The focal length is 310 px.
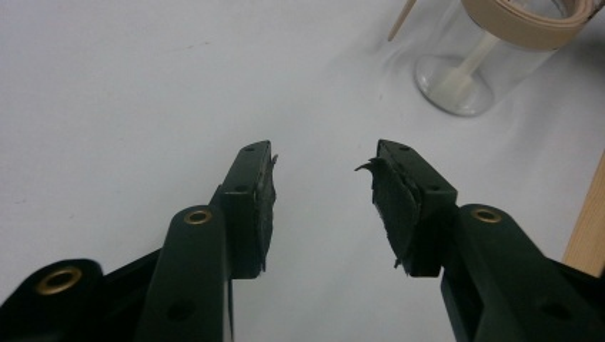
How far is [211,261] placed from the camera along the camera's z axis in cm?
6.0

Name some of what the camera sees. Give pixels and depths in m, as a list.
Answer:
- slim pale stick (401,20): 0.296 m

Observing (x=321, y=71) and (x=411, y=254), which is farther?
(x=321, y=71)

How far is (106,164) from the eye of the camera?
0.209 m

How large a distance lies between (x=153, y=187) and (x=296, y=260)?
106 mm

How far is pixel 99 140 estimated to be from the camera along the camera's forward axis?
8.48 inches

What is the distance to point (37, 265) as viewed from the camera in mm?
178

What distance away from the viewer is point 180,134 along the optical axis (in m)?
0.225

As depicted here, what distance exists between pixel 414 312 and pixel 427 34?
0.845 ft

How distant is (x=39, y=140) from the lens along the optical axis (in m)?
0.210

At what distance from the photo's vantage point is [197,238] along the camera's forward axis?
67 millimetres

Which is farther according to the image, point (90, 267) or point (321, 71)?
point (321, 71)

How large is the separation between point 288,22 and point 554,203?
0.271m

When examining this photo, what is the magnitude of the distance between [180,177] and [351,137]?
0.425 ft

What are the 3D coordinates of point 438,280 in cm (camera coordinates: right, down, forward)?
(8.9, 7.1, 20.2)

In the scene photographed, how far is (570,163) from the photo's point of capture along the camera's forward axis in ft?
0.849

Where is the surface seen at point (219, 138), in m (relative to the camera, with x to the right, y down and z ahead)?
(-0.061, -0.024, 0.227)

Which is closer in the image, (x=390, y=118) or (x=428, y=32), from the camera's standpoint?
(x=390, y=118)
